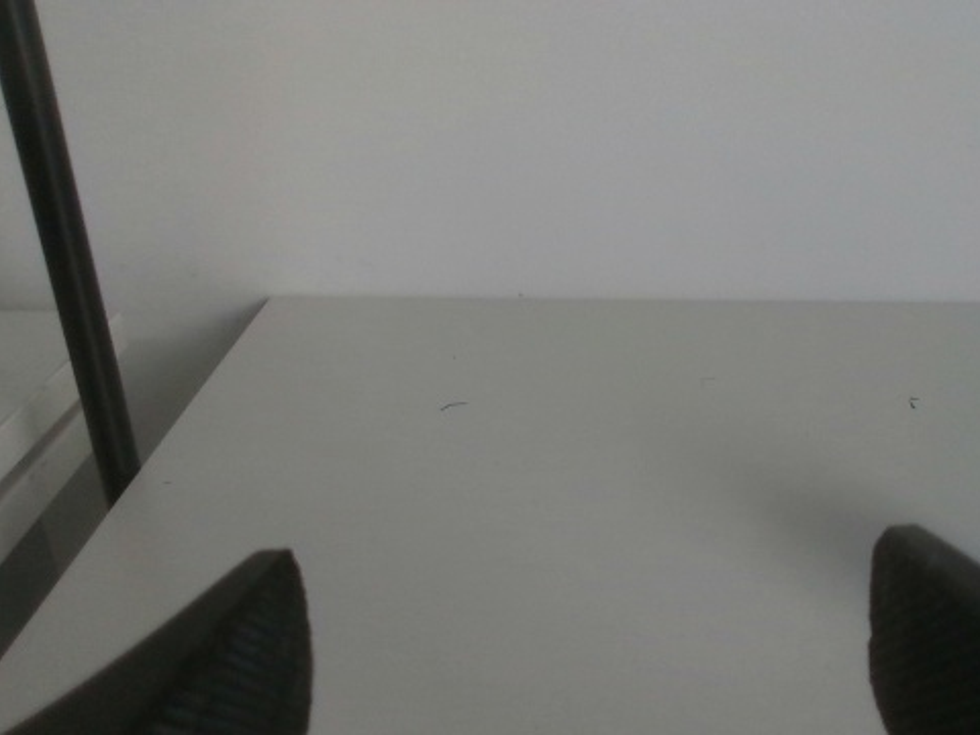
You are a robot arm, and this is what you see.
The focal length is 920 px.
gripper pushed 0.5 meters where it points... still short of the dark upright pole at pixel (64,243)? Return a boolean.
false

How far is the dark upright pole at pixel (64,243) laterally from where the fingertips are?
Roughly 8.7 inches to the left for the dark upright pole at pixel (64,243).

